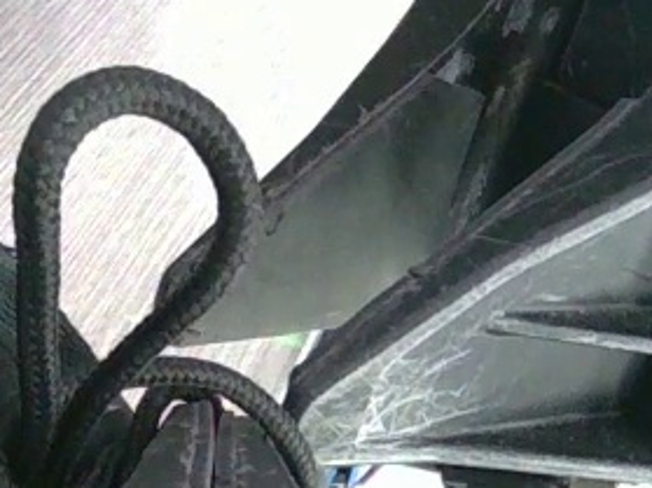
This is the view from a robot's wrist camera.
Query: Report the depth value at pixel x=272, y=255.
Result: about 16.7 centimeters
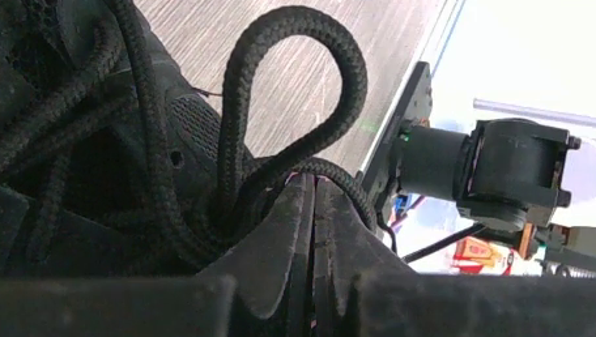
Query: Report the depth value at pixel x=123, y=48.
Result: about 11.0 centimeters
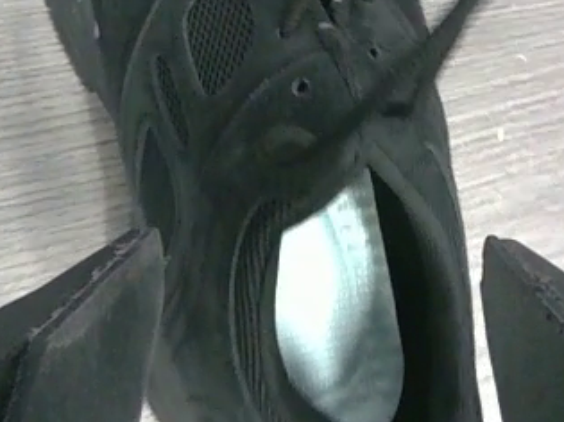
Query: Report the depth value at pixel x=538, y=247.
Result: about 33.2 centimeters
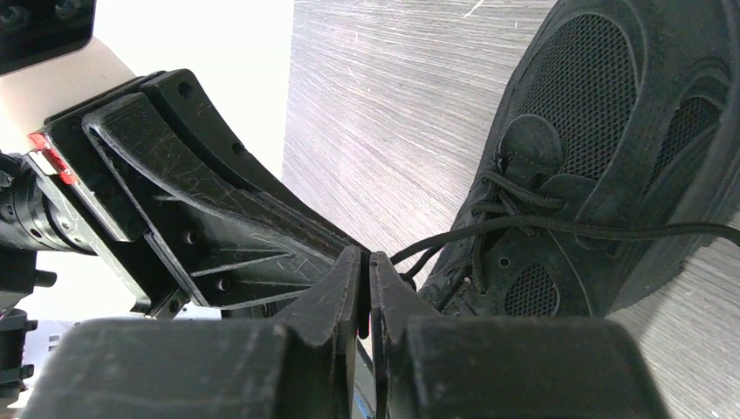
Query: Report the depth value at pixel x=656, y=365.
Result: about 17.8 centimeters
